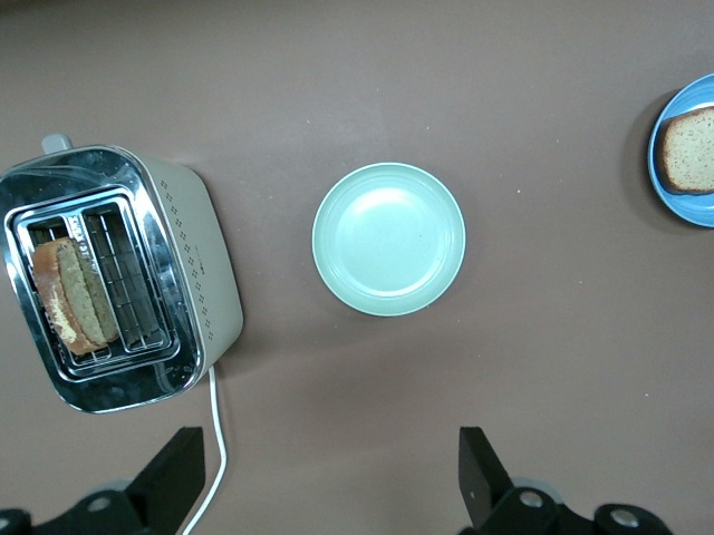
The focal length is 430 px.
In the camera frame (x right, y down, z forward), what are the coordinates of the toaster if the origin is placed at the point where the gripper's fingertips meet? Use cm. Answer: -19.3, -11.7, 22.8
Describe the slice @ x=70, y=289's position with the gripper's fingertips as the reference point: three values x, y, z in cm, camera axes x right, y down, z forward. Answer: -23.6, -4.8, 20.0
